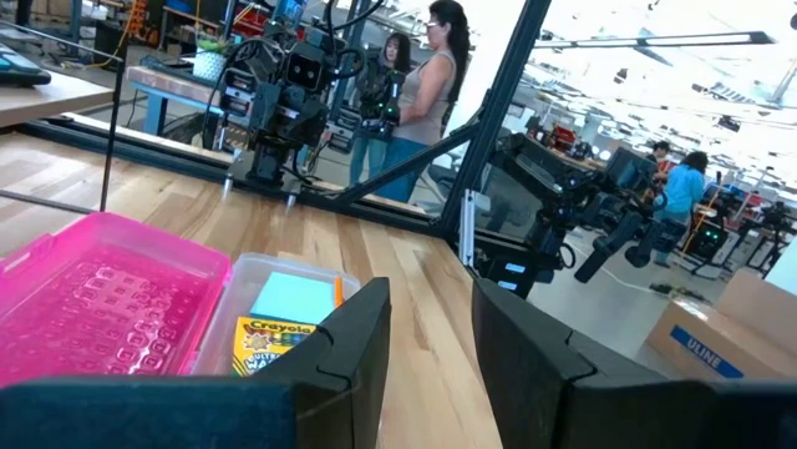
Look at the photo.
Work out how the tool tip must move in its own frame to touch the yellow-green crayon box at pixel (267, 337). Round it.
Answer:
0.12 metres to the left; 0.13 metres down; 0.17 metres forward
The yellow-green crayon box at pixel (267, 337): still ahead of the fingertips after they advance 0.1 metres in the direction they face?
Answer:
Yes
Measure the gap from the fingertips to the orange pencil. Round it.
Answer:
Around 0.34 metres
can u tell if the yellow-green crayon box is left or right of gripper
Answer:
Left
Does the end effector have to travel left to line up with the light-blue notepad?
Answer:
Yes
